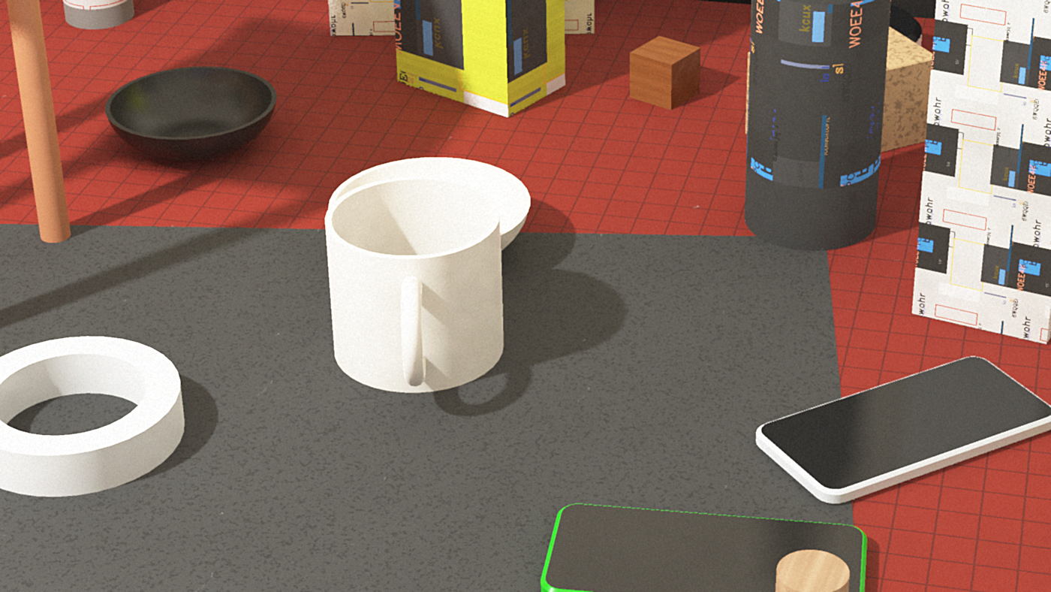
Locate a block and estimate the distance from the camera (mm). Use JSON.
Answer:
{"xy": [664, 72], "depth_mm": 1433}

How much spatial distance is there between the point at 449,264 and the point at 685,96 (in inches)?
14.71

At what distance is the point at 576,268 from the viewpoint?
1.266 meters

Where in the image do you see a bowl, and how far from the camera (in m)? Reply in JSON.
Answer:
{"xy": [191, 112], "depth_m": 1.438}

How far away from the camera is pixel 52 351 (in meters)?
1.153

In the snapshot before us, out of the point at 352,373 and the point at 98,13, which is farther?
the point at 98,13

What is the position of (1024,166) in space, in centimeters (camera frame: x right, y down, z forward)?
(25.3, -6.6, 114.5)

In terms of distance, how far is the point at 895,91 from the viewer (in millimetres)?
1367

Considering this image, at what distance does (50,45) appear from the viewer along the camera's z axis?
61.03 inches

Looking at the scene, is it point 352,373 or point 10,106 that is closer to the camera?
point 352,373

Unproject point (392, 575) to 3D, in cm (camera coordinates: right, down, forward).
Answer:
(-6.0, 12.7, 102.4)

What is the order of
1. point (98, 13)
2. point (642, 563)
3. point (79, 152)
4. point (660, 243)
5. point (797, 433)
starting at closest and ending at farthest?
point (642, 563)
point (797, 433)
point (660, 243)
point (79, 152)
point (98, 13)

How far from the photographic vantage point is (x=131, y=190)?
4.462 ft

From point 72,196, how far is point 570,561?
1.578ft

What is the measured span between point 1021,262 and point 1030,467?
13.0cm

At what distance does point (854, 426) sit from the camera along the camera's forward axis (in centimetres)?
110.8

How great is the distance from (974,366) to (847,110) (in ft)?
0.555

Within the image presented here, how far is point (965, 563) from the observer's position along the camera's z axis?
1.025m

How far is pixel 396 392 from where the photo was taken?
1.158 metres
